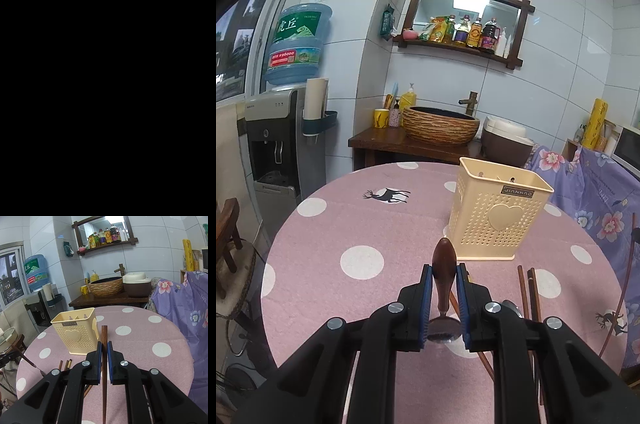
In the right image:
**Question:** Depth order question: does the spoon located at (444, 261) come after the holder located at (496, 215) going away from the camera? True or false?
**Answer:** False.

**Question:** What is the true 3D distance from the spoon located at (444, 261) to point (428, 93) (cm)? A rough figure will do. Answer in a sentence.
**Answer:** The distance separating the spoon located at (444, 261) and point (428, 93) is roughly 122 centimeters.

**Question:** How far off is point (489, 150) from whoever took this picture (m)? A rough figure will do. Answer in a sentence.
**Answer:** The distance between the lens and point (489, 150) is 0.81 meters.

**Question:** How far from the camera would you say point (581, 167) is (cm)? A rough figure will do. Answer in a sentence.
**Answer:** The z-distance from the camera to point (581, 167) is 92 centimeters.

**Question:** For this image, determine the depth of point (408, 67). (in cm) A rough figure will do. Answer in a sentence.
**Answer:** The range from the camera to point (408, 67) is 99 centimeters.

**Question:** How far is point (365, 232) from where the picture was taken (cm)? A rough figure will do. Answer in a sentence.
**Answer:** In this image, the depth of point (365, 232) is roughly 35 centimeters.

